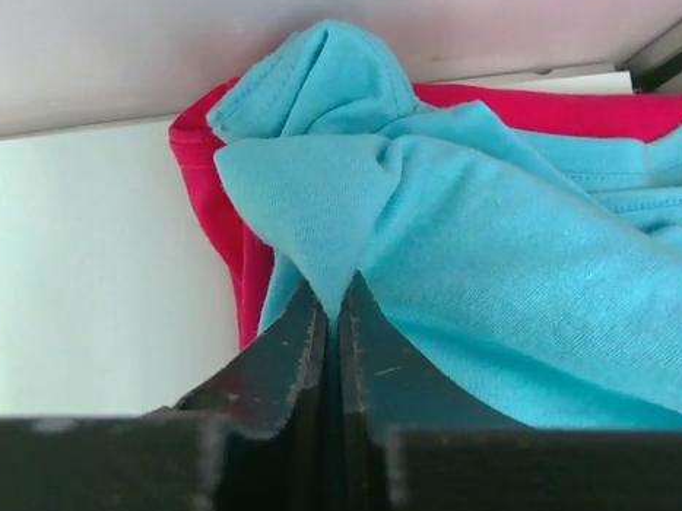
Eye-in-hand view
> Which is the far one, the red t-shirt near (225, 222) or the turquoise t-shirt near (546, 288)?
red t-shirt
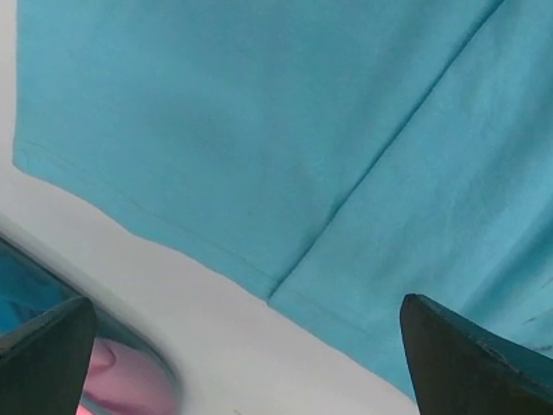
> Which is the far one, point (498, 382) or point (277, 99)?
point (277, 99)
